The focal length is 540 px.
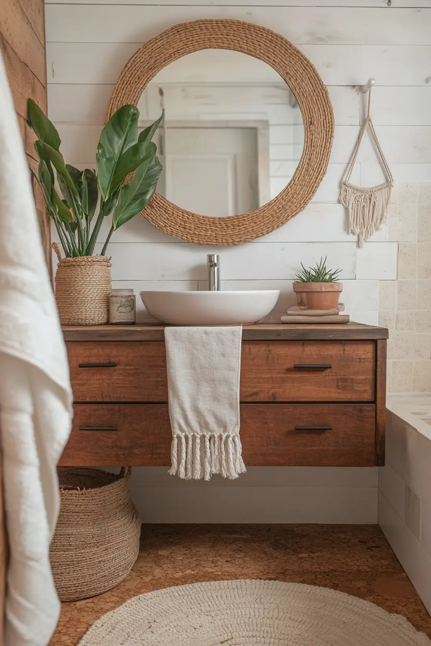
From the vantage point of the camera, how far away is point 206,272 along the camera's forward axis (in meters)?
2.01

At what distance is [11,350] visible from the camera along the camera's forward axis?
2.11ft

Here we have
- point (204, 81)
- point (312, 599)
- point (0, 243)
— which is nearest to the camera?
point (0, 243)

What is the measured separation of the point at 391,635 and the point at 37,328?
1198 millimetres

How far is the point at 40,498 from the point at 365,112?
70.2 inches

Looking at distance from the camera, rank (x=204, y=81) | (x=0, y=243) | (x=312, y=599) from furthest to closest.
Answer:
(x=204, y=81) > (x=312, y=599) > (x=0, y=243)

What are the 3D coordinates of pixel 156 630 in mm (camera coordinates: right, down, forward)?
(-148, 775, 1364)

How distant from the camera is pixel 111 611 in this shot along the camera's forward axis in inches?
57.4

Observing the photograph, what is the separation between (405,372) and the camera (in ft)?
6.66

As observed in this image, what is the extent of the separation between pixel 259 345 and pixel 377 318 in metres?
0.68

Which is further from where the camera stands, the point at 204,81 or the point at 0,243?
the point at 204,81

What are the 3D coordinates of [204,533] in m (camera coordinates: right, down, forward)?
(-0.04, 0.76, 1.95)

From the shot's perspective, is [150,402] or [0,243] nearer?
[0,243]

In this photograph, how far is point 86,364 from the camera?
1.55 meters

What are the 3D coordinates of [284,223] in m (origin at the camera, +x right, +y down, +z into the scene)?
(0.25, -0.36, 1.94)

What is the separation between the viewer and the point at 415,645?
128 cm

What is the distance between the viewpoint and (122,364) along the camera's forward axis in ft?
5.11

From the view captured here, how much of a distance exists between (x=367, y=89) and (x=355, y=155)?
0.24 metres

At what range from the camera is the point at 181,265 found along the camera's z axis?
6.57 ft

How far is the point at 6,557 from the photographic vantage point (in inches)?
27.6

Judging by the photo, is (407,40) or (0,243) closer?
(0,243)

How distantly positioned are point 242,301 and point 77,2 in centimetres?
128

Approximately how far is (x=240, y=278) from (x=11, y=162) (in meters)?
1.40
